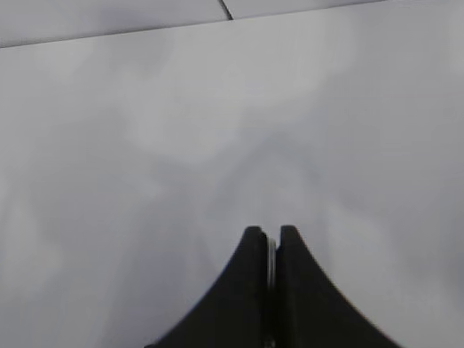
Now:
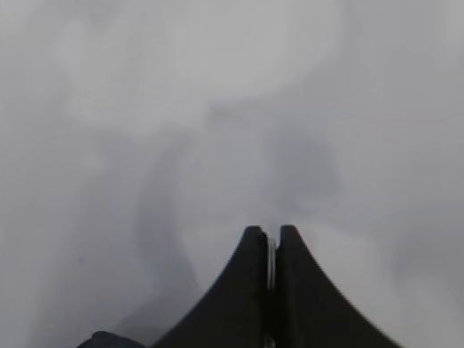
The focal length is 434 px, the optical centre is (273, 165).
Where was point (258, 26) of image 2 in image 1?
[289, 79]
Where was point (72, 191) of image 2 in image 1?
[123, 226]
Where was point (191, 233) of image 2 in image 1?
hidden
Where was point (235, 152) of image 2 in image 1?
[270, 191]
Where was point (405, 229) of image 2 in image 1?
[425, 263]
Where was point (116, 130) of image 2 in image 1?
[163, 171]
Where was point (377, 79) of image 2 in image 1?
[397, 127]
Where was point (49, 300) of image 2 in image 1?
[103, 325]
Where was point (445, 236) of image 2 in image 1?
[463, 270]
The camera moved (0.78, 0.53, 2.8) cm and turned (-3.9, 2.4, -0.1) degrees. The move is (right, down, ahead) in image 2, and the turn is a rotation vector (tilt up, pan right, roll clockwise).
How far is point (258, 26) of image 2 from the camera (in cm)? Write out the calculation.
Match in image 1: (289, 79)
Lens distortion: small
Corrected for the turn = (289, 79) rotated by (3.9, -2.4, 0.1) degrees = (271, 48)
Shift in y = 48 - 26 = 22 px
Pixels from centre = 48 - 165 = -117 px
Depth = (focal length * move down - pixels from centre * move ahead) / shift = (434 * 0.53 - (-117) * 2.8) / 22 = (230.02 - (-327.6)) / 22 = 557.62 / 22 = 25.3 cm
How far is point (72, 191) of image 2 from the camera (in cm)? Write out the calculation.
Match in image 1: (123, 226)
Lens distortion: small
Corrected for the turn = (123, 226) rotated by (3.9, -2.4, 0.1) degrees = (103, 197)
Shift in x = 103 - 72 = 31 px
Pixels from centre = 103 - 273 = -170 px
Depth = (focal length * move right - pixels from centre * move ahead) / shift = (434 * 0.78 - (-170) * 2.8) / 31 = (338.52 - (-476)) / 31 = 814.52 / 31 = 26.3 cm
